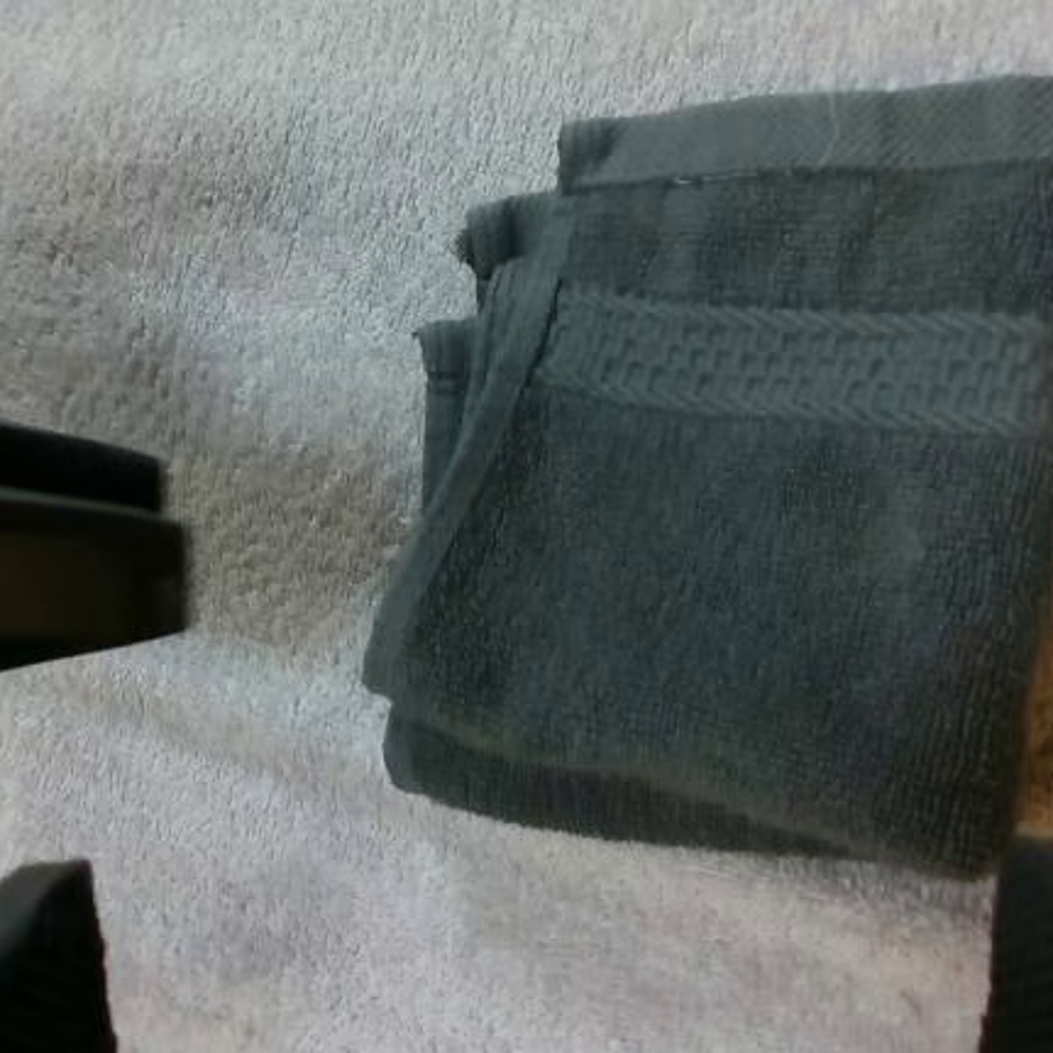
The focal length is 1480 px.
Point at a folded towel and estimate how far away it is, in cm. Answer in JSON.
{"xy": [785, 590], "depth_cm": 31.2}
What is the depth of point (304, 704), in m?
0.40
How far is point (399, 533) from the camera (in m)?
0.39
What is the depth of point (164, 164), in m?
0.45
